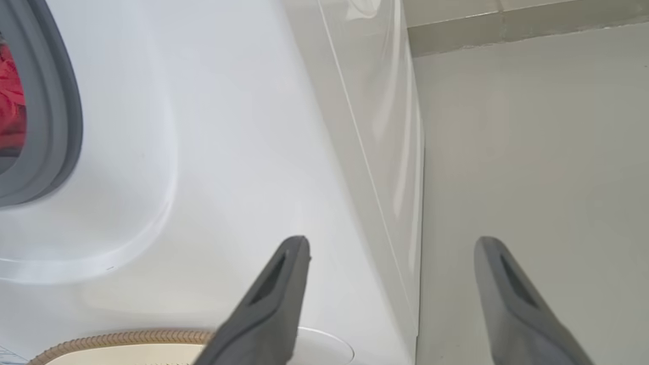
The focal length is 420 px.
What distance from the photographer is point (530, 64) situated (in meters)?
0.765

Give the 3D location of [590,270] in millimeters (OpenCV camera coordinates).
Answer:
(310, 104, 450)

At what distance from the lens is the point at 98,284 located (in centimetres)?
38.5

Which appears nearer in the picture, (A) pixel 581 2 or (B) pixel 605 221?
(B) pixel 605 221

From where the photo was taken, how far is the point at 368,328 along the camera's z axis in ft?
1.211

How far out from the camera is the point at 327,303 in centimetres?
34.7

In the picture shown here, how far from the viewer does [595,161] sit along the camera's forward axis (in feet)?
1.822

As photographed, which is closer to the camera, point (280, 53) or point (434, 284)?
point (280, 53)

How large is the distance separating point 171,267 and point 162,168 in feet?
0.320

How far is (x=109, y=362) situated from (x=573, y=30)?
0.954 m

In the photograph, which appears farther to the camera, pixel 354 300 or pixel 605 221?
pixel 605 221

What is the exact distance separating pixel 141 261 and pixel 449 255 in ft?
1.173

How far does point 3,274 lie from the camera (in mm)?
410

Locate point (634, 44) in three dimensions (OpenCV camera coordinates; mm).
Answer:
(586, -263, 715)

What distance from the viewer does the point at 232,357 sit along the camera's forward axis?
0.071m

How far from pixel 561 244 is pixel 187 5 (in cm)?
48.8

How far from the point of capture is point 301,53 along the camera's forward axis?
0.641 feet

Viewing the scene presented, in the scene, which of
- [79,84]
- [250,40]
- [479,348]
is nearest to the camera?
[250,40]

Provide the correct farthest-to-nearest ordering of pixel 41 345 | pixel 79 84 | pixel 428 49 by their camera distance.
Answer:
pixel 428 49 > pixel 41 345 > pixel 79 84

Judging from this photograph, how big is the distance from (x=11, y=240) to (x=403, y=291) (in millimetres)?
350

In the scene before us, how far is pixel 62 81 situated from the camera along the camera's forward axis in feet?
0.821

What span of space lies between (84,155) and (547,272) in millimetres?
472

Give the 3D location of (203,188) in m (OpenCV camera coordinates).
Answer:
(-0.074, 0.004, 0.269)
